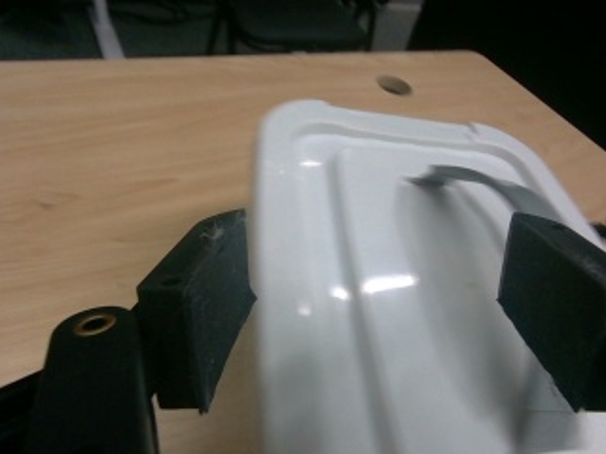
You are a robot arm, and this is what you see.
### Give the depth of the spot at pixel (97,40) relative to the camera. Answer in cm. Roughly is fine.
163cm.

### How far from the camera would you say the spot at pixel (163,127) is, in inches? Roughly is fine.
16in.

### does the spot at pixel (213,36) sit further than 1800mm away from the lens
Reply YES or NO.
NO.

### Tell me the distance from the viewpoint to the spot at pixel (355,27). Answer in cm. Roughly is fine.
112cm.

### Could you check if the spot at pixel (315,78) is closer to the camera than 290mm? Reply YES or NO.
NO.

